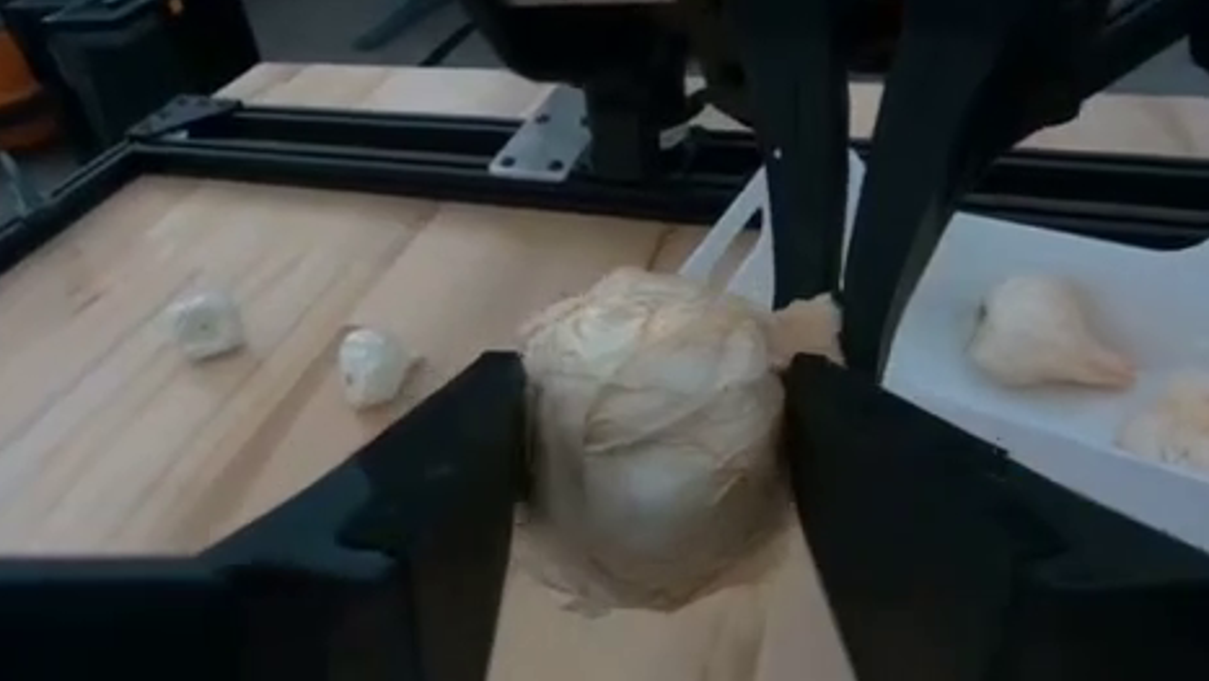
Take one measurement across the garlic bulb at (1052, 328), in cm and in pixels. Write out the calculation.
Actual size ~ 4.1 cm
Endpoints: (1051, 385), (1054, 279)
Size in pixels = sqrt((1054 - 1051)**2 + (385 - 279)**2) = 106 px
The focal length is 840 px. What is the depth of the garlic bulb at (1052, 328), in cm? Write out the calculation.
Depth = focal length * actual size / size in pixels = 840 * 4.1 / 106 = 32.5 cm
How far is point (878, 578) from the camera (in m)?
0.08
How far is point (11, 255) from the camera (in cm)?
51.0
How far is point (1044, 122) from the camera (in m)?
0.16
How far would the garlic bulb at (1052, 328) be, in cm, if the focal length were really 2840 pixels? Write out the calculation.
Depth = focal length * actual size / size in pixels = 2840 * 4.1 / 106 = 109.8 cm
